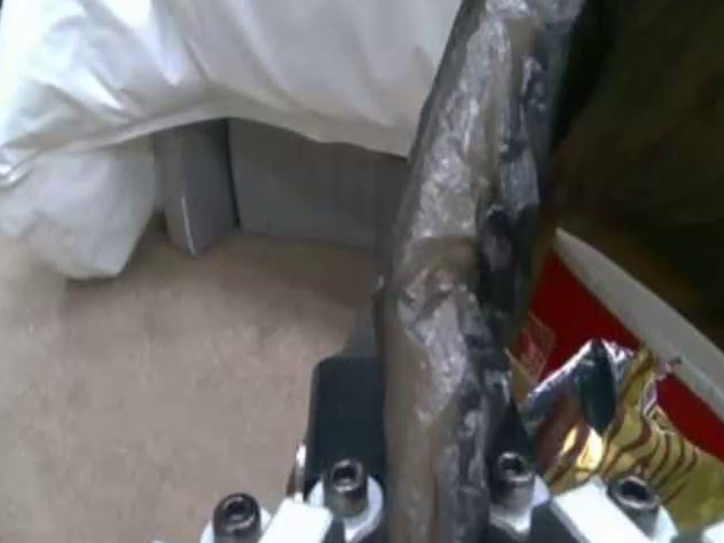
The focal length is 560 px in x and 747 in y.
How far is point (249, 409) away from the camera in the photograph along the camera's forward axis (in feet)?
2.299

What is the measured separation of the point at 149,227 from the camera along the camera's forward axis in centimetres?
89.2

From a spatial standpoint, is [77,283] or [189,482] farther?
[77,283]

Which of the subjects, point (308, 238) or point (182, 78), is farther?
point (308, 238)

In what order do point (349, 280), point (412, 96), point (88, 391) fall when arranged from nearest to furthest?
point (412, 96) < point (88, 391) < point (349, 280)

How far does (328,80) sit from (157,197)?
356 millimetres

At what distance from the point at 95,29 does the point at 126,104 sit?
0.073 meters

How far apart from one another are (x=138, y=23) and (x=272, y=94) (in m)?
0.164

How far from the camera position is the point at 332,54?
0.602m

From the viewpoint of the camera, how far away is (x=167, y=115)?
2.352 feet

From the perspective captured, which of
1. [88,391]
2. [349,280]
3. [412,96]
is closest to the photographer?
[412,96]

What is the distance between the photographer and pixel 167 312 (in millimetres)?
793

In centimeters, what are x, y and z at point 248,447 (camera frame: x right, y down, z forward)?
(-13.9, 16.0, 66.8)

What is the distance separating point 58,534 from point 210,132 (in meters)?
0.439

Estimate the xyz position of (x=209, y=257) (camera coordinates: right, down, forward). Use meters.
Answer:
(-0.237, -0.016, 0.864)

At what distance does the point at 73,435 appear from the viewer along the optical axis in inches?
26.13

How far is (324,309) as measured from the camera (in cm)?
81.0

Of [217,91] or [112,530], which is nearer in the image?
[112,530]

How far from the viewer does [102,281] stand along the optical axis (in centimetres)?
82.1

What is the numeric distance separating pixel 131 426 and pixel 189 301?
17.4 cm

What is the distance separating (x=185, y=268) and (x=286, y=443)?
0.975 ft

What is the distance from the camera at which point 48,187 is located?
693mm

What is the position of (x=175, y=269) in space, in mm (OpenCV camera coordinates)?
(-284, -2, 846)
